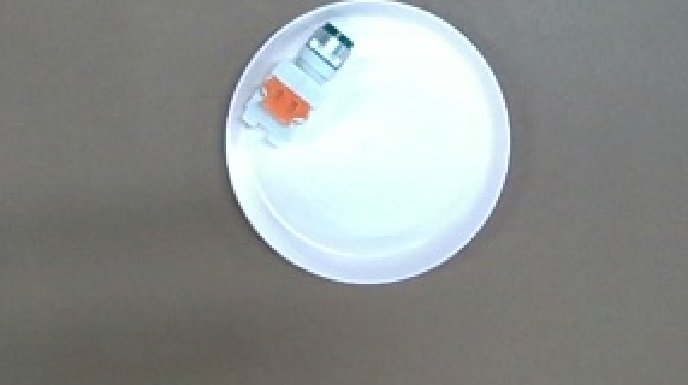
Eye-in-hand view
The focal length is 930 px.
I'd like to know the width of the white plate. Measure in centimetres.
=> 18.6 cm
